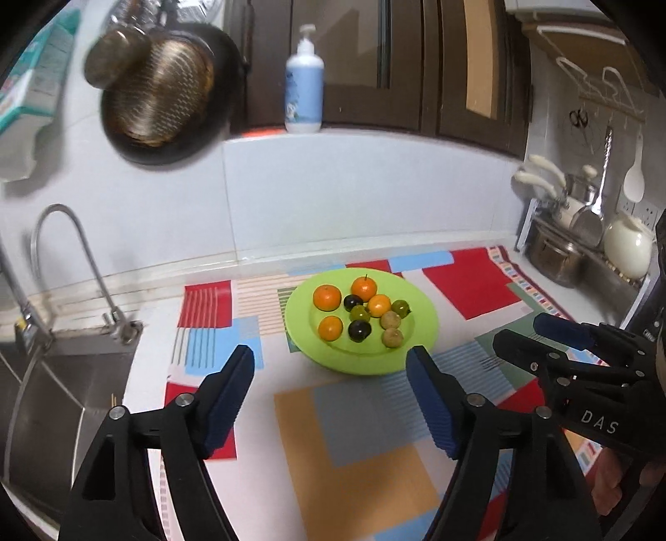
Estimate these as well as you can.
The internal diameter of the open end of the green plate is 20 centimetres.
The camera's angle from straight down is 57°.
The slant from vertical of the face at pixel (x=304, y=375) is 90°.
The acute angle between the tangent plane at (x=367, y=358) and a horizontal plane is 19°.
